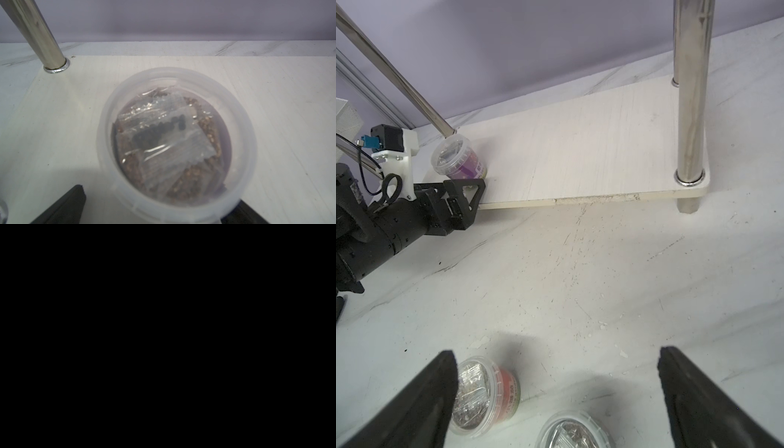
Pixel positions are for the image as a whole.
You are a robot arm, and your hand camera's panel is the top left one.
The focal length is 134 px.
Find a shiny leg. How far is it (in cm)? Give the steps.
Location: (46, 41)
Endpoints: (25, 38), (46, 24)
Apparent span = sqrt((46 - 25)^2 + (38 - 24)^2) = 25 px
Actual span ≈ 2.6 cm
Depth = focal length * actual span / apparent span = 134 * 2.6 / 25 = 13.9 cm
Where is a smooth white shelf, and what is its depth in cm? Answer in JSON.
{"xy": [272, 102], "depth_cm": 15.4}
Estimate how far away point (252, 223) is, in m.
0.064
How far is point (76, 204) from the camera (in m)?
0.085
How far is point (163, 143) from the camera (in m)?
0.061
